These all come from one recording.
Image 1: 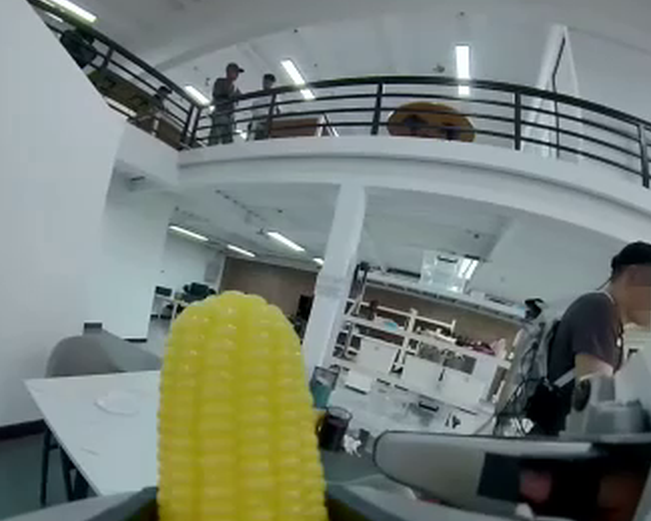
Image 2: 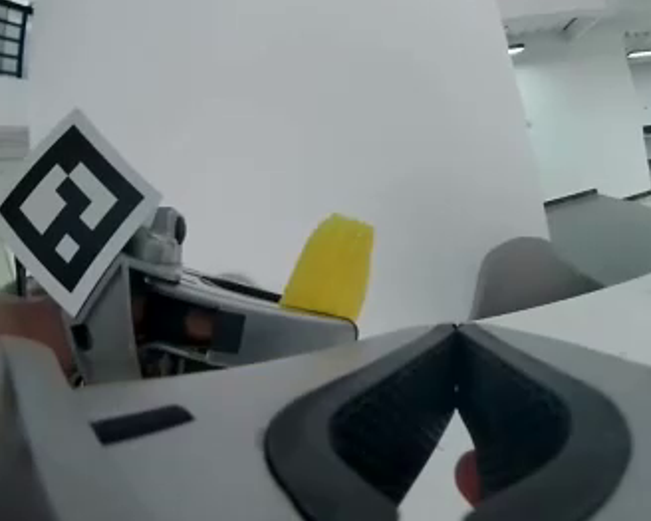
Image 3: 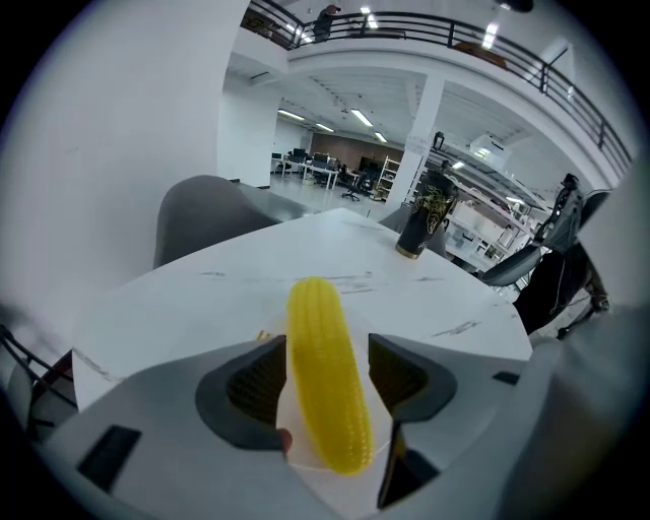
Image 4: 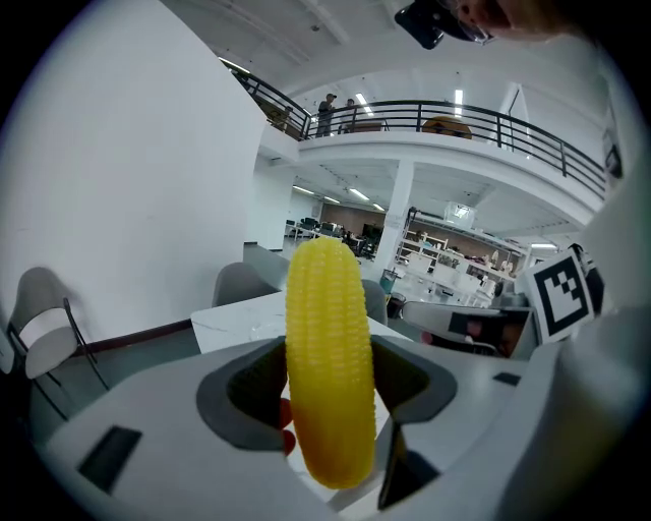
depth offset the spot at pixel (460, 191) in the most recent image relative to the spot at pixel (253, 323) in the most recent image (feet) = 6
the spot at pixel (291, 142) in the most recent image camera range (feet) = 9
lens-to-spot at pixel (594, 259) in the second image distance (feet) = 6
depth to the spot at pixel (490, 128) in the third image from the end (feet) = 4
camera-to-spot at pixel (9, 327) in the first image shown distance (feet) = 3
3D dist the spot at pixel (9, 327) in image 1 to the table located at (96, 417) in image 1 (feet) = 4
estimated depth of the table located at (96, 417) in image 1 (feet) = 2
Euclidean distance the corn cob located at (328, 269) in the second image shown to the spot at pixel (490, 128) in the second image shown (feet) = 4
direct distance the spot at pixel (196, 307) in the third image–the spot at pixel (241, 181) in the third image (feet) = 15
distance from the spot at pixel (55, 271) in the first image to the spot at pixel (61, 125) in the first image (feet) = 3
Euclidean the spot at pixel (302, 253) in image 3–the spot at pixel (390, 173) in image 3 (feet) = 18
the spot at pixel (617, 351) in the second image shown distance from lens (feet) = 1
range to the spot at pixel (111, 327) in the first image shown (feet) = 14
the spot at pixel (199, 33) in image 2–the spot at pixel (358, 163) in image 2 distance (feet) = 4
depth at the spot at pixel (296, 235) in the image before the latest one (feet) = 1
